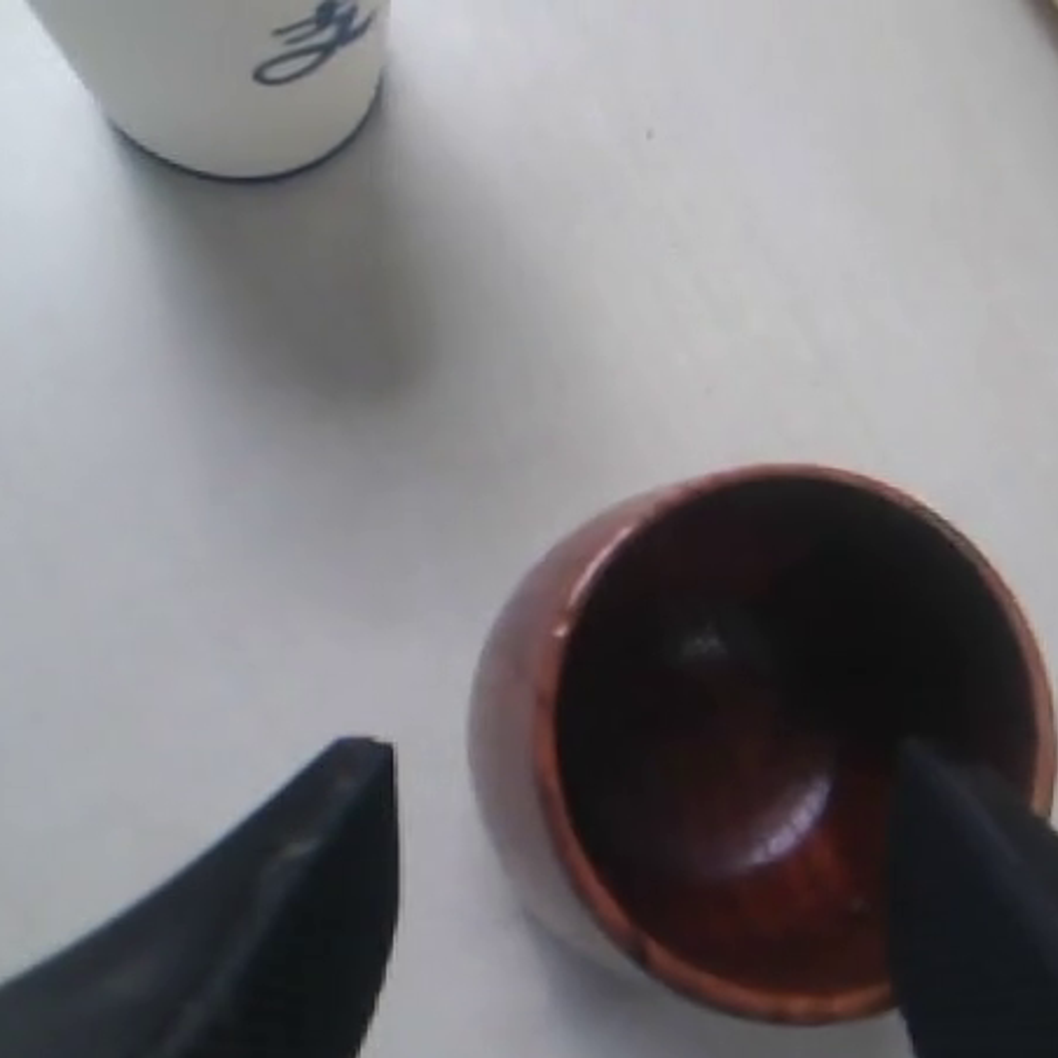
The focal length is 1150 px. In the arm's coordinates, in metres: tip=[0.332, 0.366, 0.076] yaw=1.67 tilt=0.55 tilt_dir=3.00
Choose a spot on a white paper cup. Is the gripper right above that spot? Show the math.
White paper cup: pixel (230, 87)
Going straight down, the gripper lands at: (577, 779)
Offset right in the picture ≈ -0.059 m
Offset up in the picture ≈ 0.104 m
Picture right, in the arm's axes = (cos(yaw), sin(yaw)) = (cos(1.67), sin(1.67)) = (-0.099, 0.995)
Picture up, in the arm's axes = (-sin(yaw), cos(yaw)) = (-0.995, -0.099)
Move = offset right × picture right + offset up × picture up = -0.059 × (-0.099, 0.995) + 0.104 × (-0.995, -0.099) = (-0.098, -0.069) m
New position = tip + move = (0.332, 0.366) + (-0.098, -0.069) = (0.234, 0.297) m
Distance to move = √((-0.098)² + (-0.069)²) = 0.120 m
Lined up (within 0.02 m)? 0.120 ≥ 0.02, so no
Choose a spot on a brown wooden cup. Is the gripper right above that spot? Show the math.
Brown wooden cup: pixel (710, 672)
Going straight down, the gripper lands at: (577, 779)
Offset right in the picture ≈ 0.022 m
Offset up in the picture ≈ 0.019 m
Picture right, in the arm's axes = (cos(yaw), sin(yaw)) = (cos(1.67), sin(1.67)) = (-0.099, 0.995)
Picture up, in the arm's axes = (-sin(yaw), cos(yaw)) = (-0.995, -0.099)
Move = offset right × picture right + offset up × picture up = 0.022 × (-0.099, 0.995) + 0.019 × (-0.995, -0.099) = (-0.021, 0.020) m
New position = tip + move = (0.332, 0.366) + (-0.021, 0.020) = (0.311, 0.386) m
Distance to move = √((-0.021)² + 0.020²) = 0.029 m
Lined up (within 0.02 m)? 0.029 ≥ 0.02, so no
